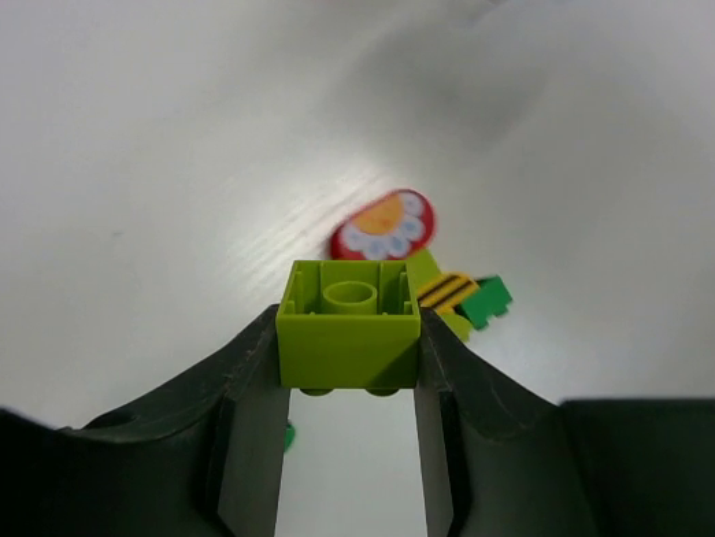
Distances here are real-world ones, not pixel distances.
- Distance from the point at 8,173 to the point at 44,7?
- Best guess: 10.1cm.
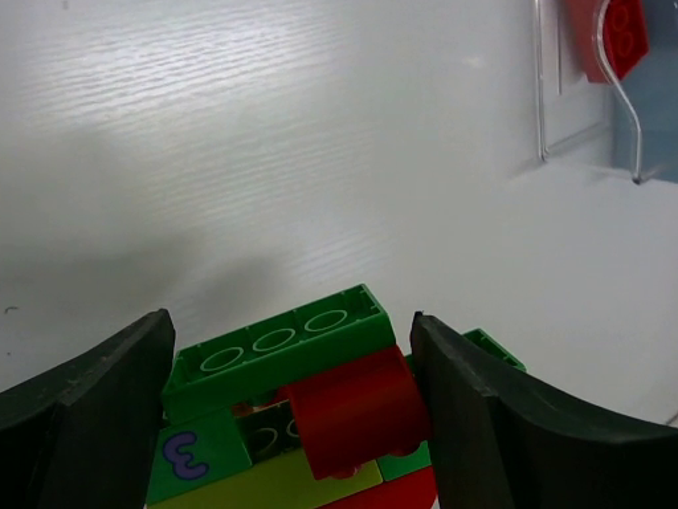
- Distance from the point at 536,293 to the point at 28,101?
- Best guess: 33.0cm.
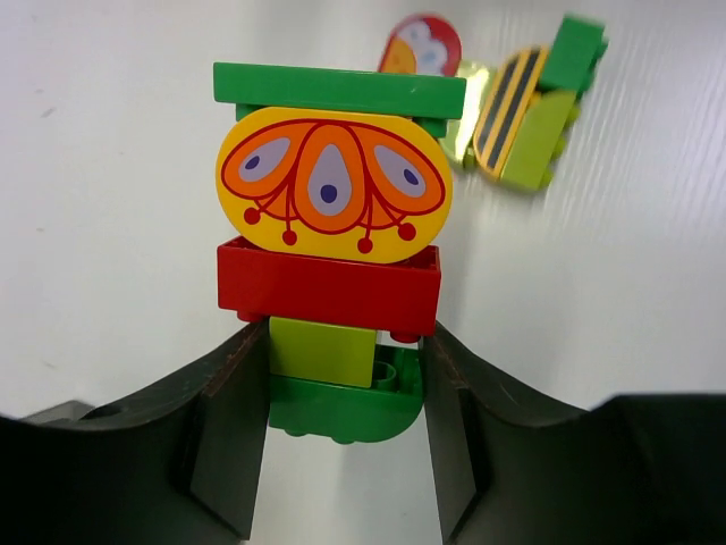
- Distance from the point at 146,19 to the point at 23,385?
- Best guess: 29.0cm.
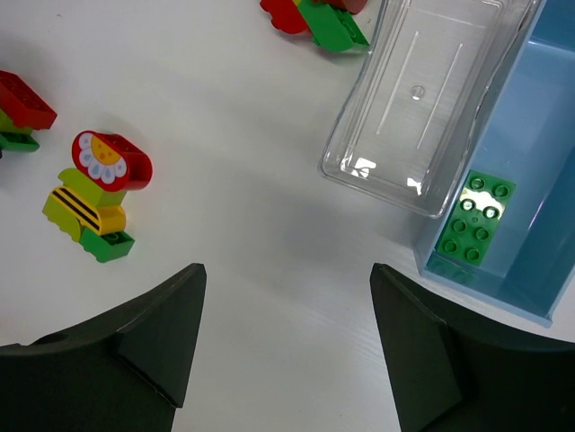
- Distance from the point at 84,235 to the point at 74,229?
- Best guess: 1.3cm.
